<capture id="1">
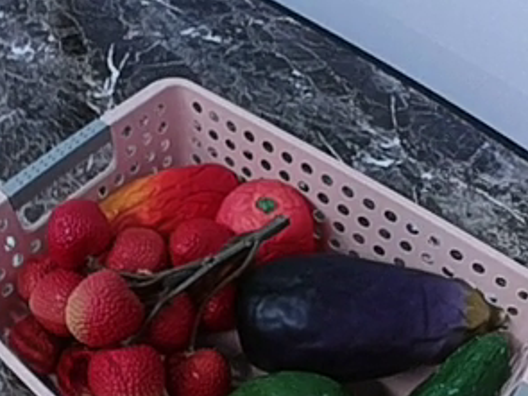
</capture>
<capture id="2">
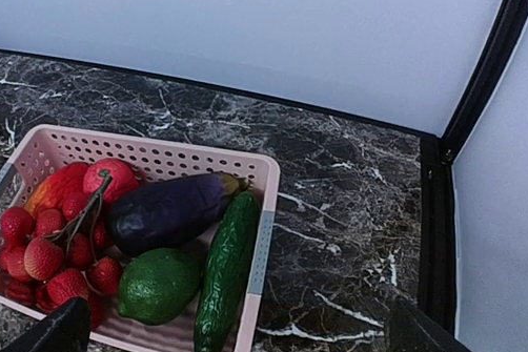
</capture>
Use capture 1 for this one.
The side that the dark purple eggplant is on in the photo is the right.
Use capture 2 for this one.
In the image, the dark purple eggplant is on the left.
